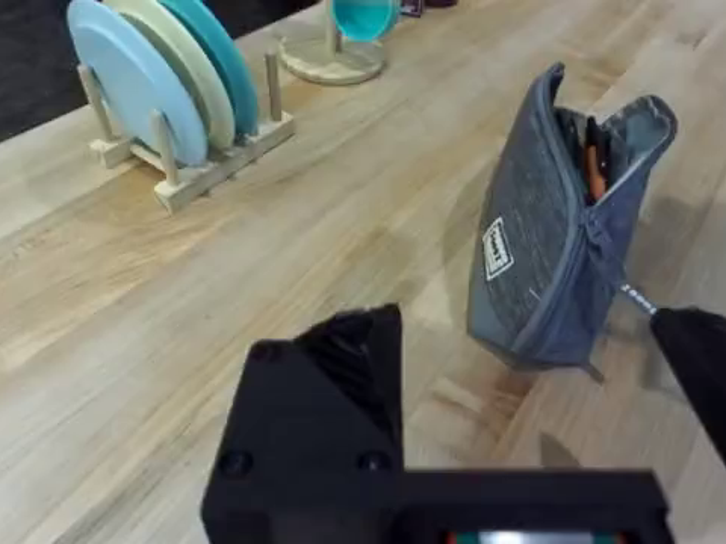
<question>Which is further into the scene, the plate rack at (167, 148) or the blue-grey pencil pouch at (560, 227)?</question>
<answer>I think the plate rack.</answer>
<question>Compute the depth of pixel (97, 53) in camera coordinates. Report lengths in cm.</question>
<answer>It's about 34.9 cm away.</answer>
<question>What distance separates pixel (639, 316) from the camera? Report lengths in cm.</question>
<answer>About 35.7 cm.</answer>
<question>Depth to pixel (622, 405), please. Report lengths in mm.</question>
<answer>Around 313 mm.</answer>
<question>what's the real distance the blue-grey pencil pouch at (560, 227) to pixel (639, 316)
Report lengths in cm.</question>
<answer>They're about 12.1 cm apart.</answer>
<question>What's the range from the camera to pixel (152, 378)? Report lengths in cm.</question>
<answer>Maybe 30.7 cm.</answer>
